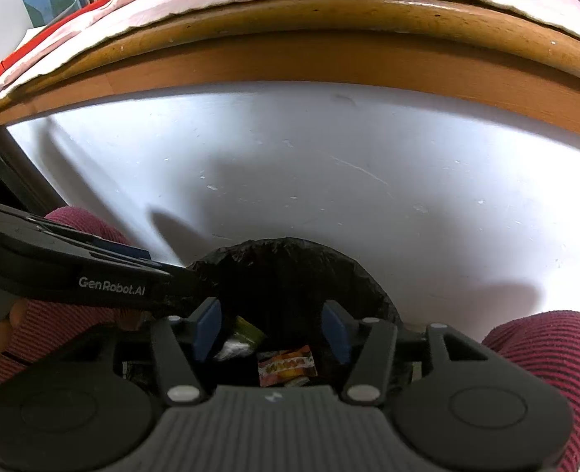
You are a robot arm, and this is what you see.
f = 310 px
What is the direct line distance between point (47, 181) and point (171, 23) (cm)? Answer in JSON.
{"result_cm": 73.5}
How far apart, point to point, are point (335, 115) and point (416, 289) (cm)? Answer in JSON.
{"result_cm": 26.0}
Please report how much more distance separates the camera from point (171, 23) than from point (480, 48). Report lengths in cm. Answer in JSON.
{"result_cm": 4.5}
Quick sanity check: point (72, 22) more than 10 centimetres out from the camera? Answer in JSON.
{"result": true}
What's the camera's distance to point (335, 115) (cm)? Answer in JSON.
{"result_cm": 22.6}
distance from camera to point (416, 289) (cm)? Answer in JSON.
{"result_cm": 37.9}
